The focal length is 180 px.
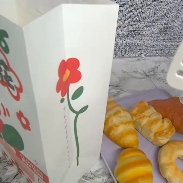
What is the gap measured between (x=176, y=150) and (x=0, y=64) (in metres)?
0.33

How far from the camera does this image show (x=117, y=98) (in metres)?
0.47

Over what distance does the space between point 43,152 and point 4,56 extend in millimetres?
96

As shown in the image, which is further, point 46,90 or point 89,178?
point 89,178

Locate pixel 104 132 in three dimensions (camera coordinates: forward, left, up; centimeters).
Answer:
(38.5, -3.1, -8.4)

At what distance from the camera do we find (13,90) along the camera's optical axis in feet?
0.59

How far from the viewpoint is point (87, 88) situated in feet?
0.75

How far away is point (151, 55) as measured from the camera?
682 millimetres

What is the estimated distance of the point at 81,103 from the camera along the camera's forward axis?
23.7cm

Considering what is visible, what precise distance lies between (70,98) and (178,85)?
4.85 inches

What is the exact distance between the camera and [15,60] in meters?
0.15

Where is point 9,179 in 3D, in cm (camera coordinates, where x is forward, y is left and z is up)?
(32.4, 12.9, -13.6)

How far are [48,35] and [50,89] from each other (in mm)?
45

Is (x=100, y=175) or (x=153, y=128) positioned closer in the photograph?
(x=100, y=175)

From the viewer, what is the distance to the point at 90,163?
335 millimetres

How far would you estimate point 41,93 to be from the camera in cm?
16.2

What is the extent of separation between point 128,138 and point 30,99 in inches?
9.52

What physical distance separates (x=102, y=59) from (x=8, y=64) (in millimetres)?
94

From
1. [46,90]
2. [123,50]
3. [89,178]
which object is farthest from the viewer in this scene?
[123,50]

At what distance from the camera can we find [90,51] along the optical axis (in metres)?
0.20

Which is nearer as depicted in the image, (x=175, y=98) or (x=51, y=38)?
(x=51, y=38)

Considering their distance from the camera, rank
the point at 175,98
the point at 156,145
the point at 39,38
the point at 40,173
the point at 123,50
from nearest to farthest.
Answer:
the point at 39,38 < the point at 40,173 < the point at 156,145 < the point at 175,98 < the point at 123,50

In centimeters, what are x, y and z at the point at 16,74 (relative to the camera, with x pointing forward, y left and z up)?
(15.8, 5.6, 1.2)
